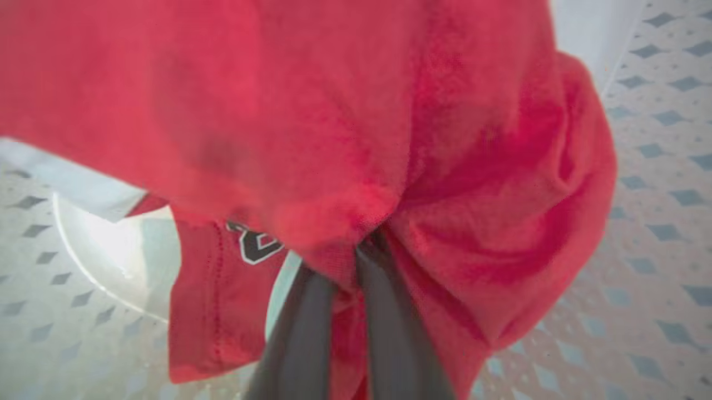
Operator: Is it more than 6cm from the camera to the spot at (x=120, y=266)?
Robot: yep
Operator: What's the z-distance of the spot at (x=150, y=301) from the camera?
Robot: about 12.2cm
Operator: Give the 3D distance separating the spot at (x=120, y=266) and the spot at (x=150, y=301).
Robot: about 2.1cm
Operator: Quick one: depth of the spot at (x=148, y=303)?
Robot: about 12.2cm
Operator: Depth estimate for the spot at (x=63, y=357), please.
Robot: about 8.9cm
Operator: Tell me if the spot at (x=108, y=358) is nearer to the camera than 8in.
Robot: yep
